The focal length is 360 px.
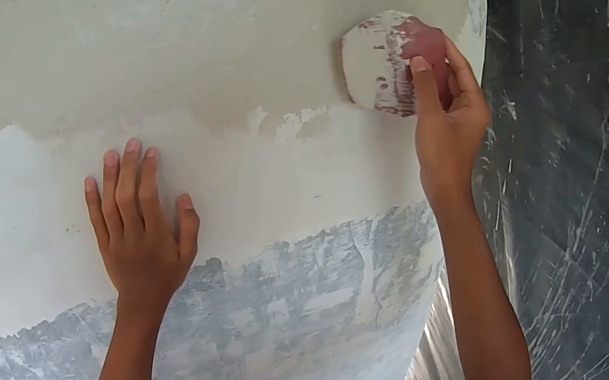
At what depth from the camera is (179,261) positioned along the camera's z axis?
327 millimetres

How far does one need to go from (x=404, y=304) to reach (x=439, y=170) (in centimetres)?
35.5

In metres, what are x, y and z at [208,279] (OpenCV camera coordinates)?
(-0.111, 0.102, 0.391)

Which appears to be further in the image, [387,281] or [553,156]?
[387,281]

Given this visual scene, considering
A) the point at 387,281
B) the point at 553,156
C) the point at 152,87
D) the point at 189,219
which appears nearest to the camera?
the point at 152,87

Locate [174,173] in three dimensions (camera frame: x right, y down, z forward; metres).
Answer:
(-0.122, -0.018, 0.321)

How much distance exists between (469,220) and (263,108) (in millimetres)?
214

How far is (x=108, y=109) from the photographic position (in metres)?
0.268

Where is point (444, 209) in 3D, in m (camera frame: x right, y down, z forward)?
(0.126, 0.015, 0.303)

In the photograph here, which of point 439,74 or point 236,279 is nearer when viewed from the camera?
point 439,74

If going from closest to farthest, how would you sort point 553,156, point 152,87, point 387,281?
point 152,87 < point 553,156 < point 387,281

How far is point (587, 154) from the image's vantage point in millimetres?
339

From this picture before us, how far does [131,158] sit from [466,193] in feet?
0.960

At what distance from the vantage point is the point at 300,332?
49.7 centimetres

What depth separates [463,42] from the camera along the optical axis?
1.202 ft

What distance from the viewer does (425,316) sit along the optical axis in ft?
2.009

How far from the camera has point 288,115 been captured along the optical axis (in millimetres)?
341

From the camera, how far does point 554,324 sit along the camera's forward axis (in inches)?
18.30

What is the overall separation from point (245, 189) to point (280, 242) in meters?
0.084

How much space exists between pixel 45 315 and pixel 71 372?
0.382ft

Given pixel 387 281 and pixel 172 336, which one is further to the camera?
pixel 387 281

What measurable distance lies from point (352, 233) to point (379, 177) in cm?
7.8

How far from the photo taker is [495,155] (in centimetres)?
50.9
